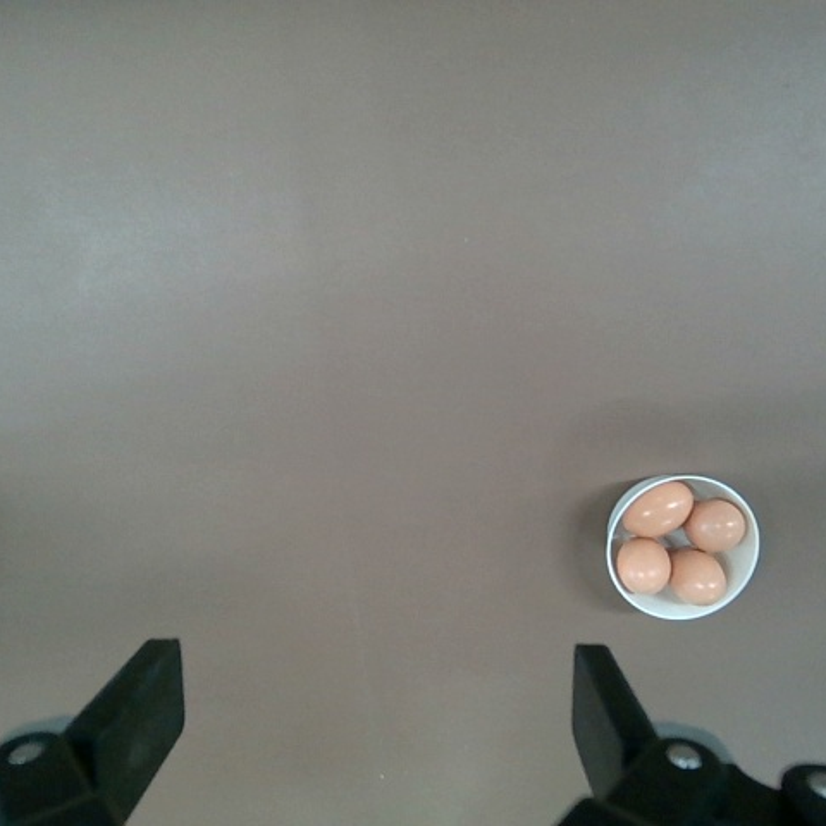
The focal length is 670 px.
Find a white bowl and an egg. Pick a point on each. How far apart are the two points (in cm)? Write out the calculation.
White bowl: at (739, 560), depth ≈ 53.2 cm
Egg: at (658, 511), depth ≈ 52.1 cm
Difference across the image ≈ 8.1 cm
Depth difference = 53.2 - 52.1 = 1.1 cm
Total distance = √(difference across the image² + depth difference²) = √(8.1² + 1.1²) = 8.2 cm
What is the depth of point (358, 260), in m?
0.527
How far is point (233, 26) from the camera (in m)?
0.497
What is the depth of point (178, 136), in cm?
51.3
